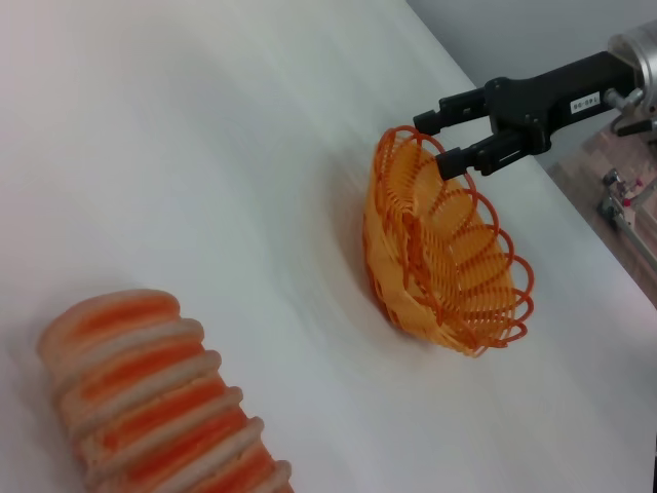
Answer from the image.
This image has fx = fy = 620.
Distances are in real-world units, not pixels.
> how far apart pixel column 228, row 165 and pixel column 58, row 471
0.212 m
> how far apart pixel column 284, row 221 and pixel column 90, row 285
0.142 m
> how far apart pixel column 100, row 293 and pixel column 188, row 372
0.067 m
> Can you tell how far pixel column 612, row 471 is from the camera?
0.493 m
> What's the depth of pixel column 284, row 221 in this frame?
0.401 m
